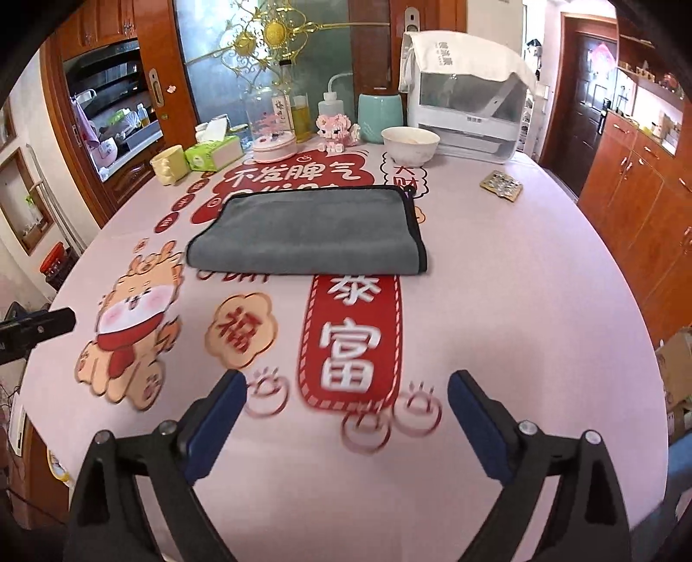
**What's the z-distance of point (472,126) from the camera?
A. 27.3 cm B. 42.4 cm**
B

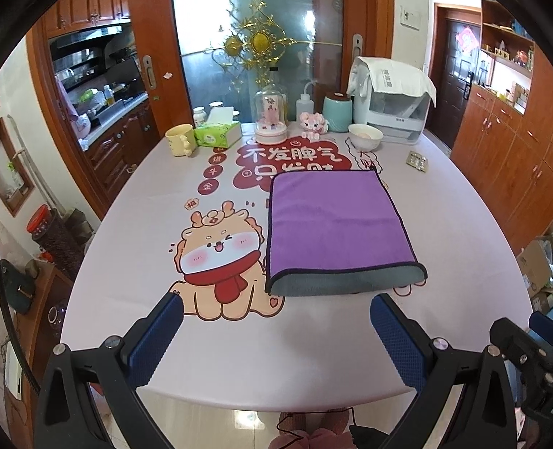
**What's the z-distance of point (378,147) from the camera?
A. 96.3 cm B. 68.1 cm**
B

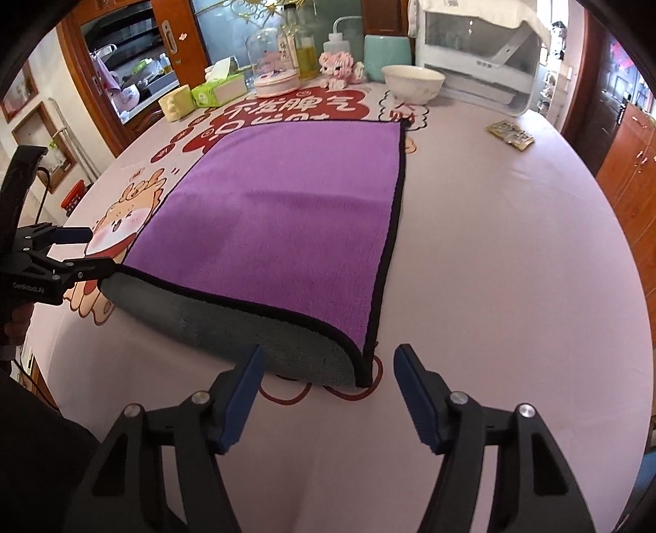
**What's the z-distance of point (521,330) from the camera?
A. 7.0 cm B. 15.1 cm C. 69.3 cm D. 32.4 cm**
B

